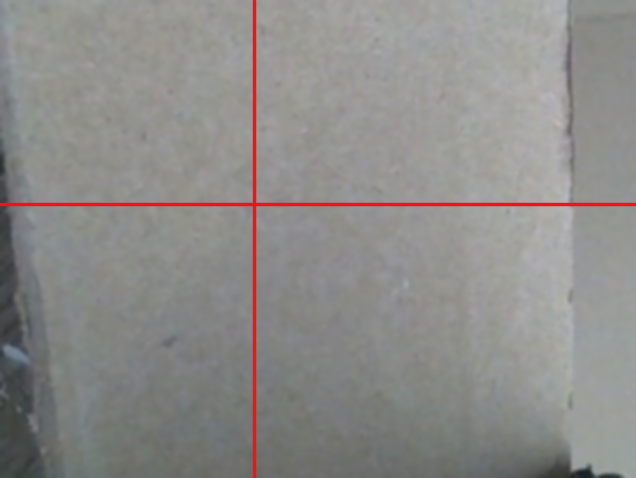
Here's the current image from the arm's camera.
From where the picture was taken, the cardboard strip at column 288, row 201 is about 7.7 centimetres away.
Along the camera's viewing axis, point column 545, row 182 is 8.6 centimetres out.
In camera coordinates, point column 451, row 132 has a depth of 8.2 centimetres.
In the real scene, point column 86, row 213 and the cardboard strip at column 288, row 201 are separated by 1.8 centimetres, point to point.
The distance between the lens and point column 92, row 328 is 7.3 centimetres.
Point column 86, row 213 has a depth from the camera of 7.1 centimetres.
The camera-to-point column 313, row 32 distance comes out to 7.6 centimetres.
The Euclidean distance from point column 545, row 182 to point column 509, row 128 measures 0.7 centimetres.
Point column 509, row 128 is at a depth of 8.4 centimetres.
